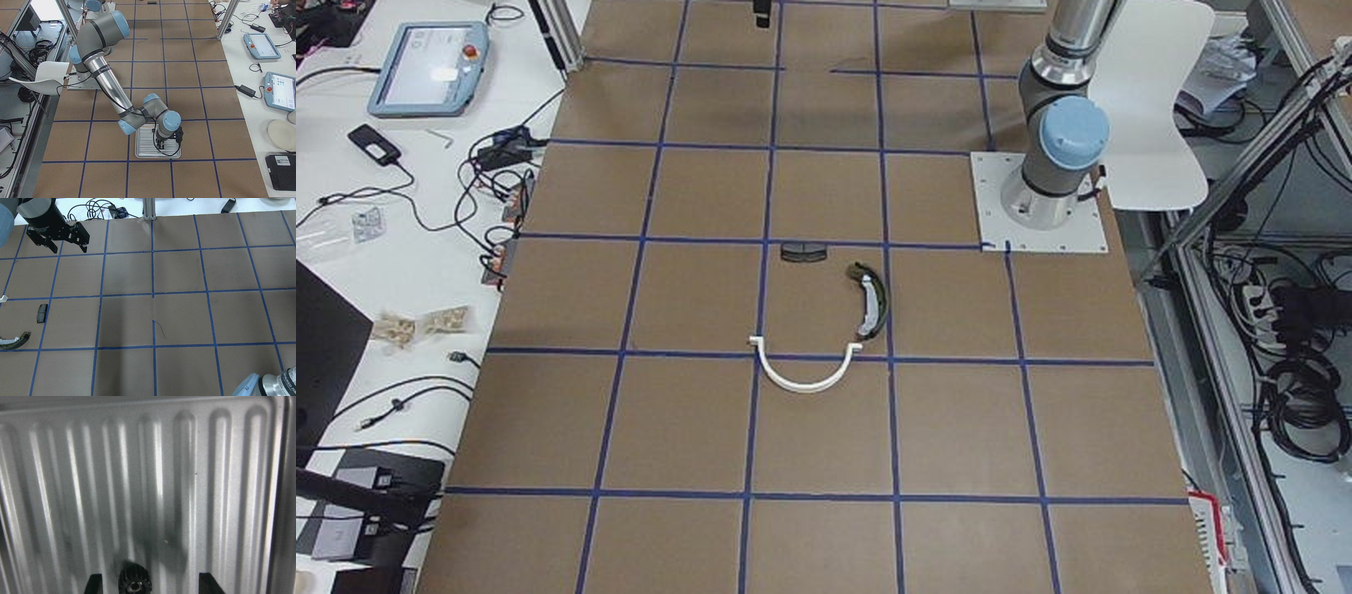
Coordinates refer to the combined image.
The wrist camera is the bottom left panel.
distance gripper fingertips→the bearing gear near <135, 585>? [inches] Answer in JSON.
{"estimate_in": 0.4}
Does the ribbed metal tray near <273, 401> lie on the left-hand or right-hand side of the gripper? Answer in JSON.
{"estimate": "right"}
